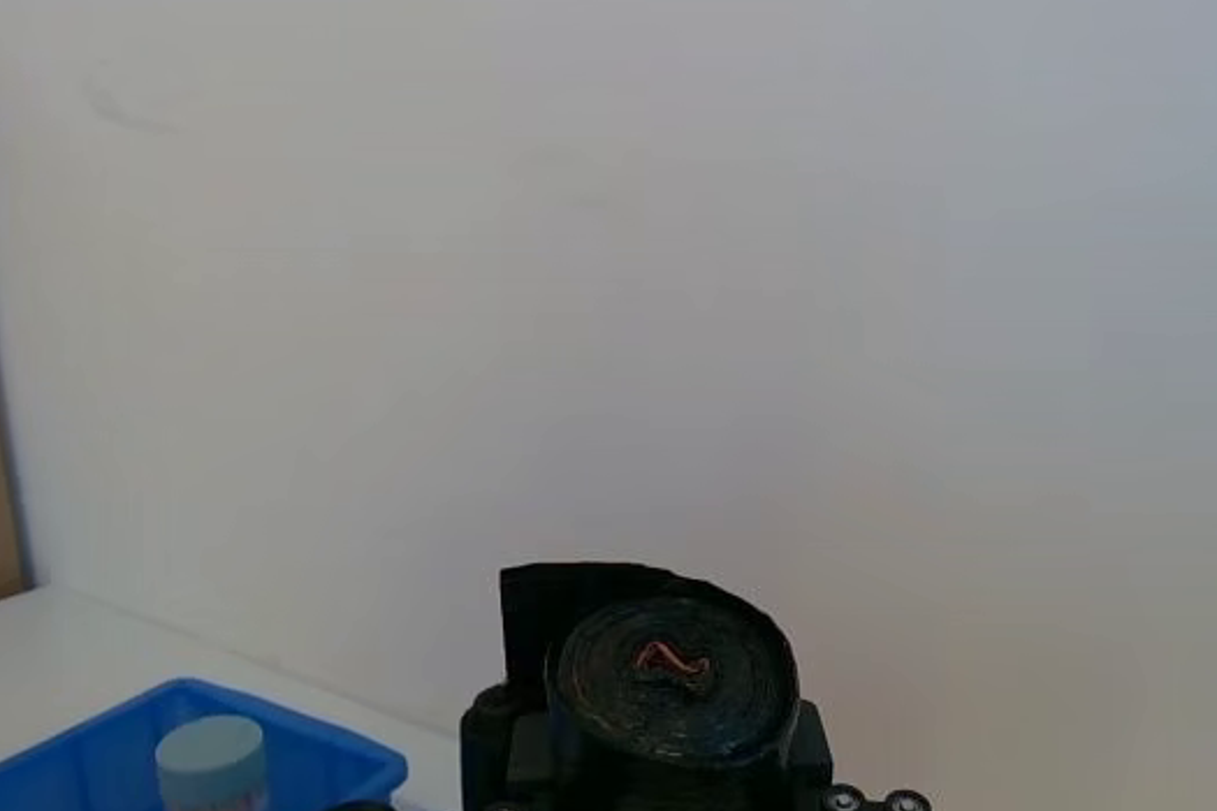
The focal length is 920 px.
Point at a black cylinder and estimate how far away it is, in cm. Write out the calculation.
Pixel: (673, 689)
Endpoints: (559, 766), (785, 752)
Apparent span = sqrt((785 - 559)^2 + (766 - 752)^2) = 226 px
Real span ≈ 3.4 cm
Distance from the camera = focal length * real span / apparent span = 920 * 3.4 / 226 = 13.8 cm
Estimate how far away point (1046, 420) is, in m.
0.389
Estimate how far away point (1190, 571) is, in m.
0.374
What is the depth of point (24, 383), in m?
0.752
